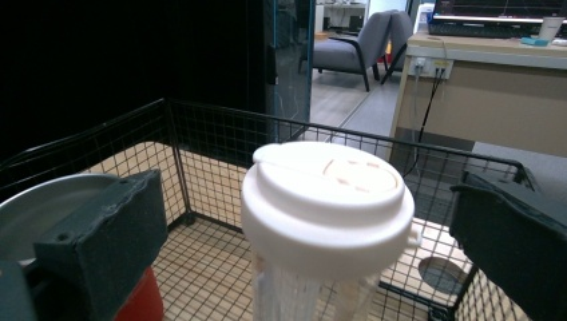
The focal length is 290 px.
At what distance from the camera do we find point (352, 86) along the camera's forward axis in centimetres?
305.0

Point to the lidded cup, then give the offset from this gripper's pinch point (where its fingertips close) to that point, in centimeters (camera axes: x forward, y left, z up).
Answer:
(328,194), offset (0.7, -1.0, -0.5)

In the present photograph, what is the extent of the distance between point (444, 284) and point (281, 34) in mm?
1467

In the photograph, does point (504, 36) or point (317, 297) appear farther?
point (504, 36)

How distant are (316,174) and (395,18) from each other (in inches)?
124.49

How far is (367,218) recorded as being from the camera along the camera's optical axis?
115mm

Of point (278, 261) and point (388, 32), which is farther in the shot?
point (388, 32)

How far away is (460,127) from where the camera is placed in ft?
4.248

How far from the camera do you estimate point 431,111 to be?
4.343 ft

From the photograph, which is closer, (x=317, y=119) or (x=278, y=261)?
(x=278, y=261)

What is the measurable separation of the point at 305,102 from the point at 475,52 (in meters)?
0.998

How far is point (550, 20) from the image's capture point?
1.245 m

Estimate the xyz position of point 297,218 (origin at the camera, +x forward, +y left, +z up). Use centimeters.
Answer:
(11.8, -0.6, -2.3)

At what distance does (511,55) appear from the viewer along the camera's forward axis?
108.7cm

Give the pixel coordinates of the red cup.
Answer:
[137, 301]

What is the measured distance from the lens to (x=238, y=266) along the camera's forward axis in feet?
1.026

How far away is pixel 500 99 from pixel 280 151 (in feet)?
4.537

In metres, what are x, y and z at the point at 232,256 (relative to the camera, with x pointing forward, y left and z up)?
(0.325, 0.056, -0.107)

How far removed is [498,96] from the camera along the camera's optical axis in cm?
117.8
